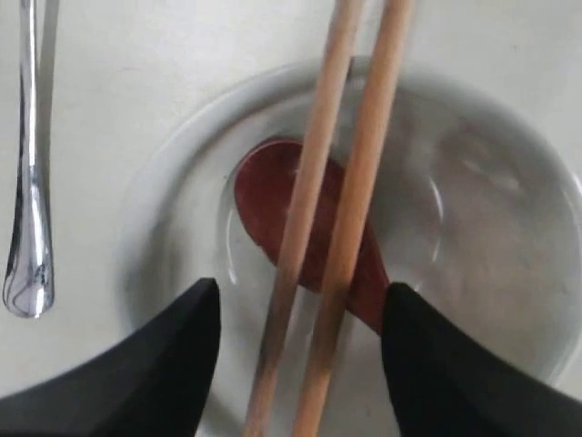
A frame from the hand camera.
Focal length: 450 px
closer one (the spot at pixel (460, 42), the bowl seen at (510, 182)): bowl seen at (510, 182)
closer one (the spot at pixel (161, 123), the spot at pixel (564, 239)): spot at pixel (564, 239)
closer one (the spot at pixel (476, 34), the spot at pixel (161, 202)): spot at pixel (161, 202)
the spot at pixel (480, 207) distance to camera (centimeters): 14.6
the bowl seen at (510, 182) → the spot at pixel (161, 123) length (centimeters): 11.6
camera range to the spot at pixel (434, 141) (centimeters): 14.7
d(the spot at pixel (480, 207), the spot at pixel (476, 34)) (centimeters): 5.6
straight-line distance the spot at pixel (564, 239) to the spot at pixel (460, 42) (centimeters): 7.1
